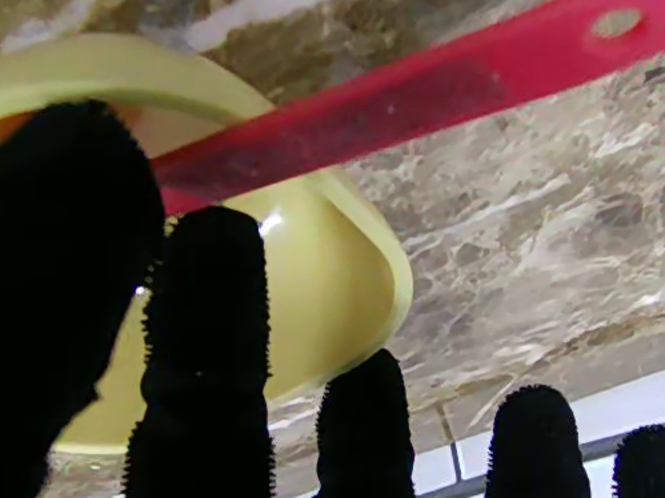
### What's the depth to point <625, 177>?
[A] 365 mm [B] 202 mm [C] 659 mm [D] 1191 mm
B

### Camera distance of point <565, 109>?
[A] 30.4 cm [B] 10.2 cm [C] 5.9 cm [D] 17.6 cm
D

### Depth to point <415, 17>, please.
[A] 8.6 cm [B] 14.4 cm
B

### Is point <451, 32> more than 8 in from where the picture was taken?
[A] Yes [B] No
B

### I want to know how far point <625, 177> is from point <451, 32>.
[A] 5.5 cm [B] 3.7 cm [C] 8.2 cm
C

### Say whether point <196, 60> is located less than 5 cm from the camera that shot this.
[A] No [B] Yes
A

